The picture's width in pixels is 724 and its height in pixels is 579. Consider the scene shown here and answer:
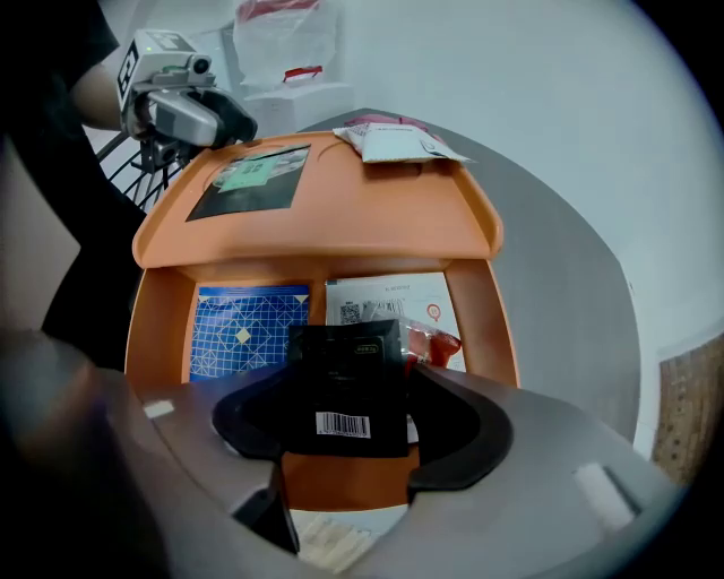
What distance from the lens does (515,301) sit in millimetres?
148

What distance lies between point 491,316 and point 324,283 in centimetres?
12.1

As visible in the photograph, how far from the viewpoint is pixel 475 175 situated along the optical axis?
0.250m

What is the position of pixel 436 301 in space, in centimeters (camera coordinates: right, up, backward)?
(5.9, -1.4, -13.2)

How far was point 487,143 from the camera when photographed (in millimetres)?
358

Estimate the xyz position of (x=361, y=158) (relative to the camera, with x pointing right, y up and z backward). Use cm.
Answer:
(-0.1, 9.4, -11.2)

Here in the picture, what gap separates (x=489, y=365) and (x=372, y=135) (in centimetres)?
17.6

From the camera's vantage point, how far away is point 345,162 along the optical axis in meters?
0.109

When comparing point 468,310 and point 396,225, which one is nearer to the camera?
point 396,225

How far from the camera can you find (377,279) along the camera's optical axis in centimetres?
13.7

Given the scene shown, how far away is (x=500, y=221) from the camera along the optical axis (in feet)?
0.274

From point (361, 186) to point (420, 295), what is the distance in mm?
92

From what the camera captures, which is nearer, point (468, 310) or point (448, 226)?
point (448, 226)

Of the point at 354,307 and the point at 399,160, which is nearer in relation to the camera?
the point at 399,160

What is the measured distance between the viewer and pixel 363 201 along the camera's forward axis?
0.091 meters

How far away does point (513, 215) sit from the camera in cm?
21.0

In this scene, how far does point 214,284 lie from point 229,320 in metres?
0.037

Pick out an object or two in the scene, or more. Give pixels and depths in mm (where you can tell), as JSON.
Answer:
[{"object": "blue packet", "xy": [251, 329], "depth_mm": 110}, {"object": "black packet", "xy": [346, 363]}]
